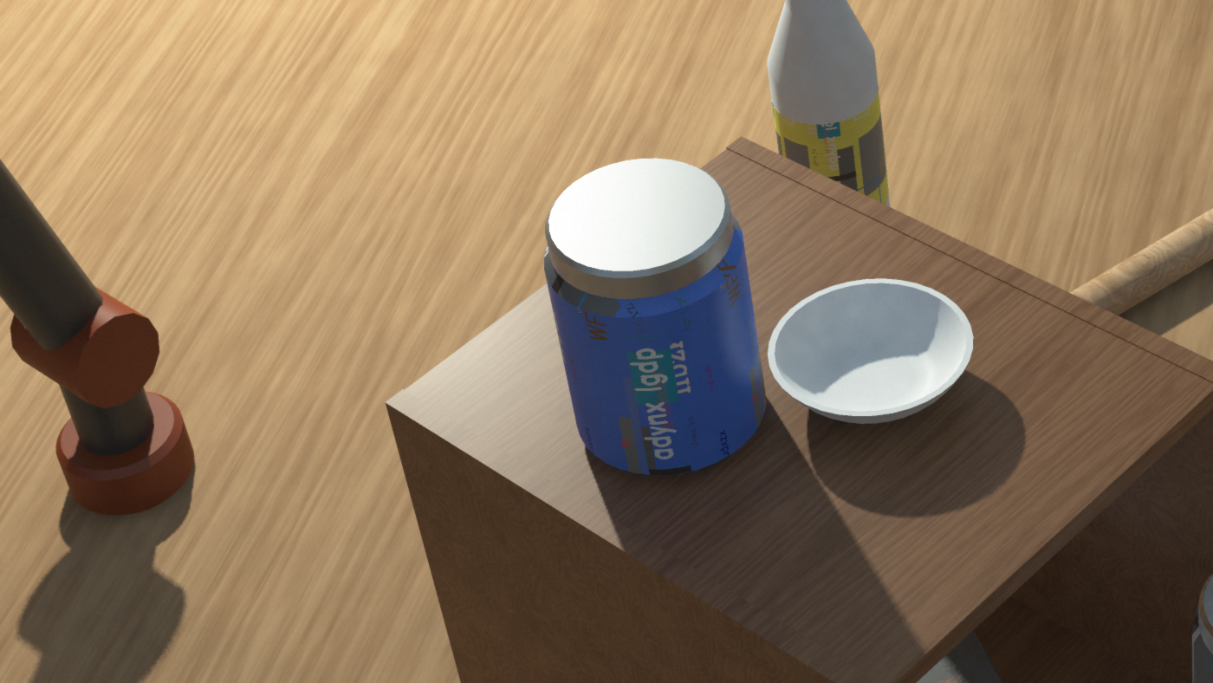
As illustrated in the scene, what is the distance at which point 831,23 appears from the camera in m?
1.482

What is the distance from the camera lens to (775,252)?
49.75 inches

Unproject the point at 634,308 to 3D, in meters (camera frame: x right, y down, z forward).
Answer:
(0.011, -0.013, 1.097)

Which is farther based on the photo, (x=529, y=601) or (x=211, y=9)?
(x=211, y=9)

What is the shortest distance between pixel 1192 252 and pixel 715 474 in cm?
47.7

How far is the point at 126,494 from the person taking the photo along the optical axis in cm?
150.9

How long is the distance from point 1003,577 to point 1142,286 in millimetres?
464

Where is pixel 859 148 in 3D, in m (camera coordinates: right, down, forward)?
(0.141, -0.108, 1.526)

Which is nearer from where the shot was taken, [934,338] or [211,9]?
[934,338]

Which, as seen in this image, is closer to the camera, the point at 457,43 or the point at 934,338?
the point at 934,338

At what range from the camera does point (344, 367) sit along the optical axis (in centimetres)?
159.2

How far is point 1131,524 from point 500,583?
291mm

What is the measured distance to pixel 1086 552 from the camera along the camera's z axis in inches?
51.11

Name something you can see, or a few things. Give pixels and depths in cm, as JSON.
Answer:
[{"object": "bowl", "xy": [871, 349], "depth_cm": 119.8}]

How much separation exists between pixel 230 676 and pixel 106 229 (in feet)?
1.344

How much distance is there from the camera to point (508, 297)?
1.618m

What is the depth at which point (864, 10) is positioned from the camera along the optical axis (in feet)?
5.854

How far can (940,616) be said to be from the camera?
108.1cm
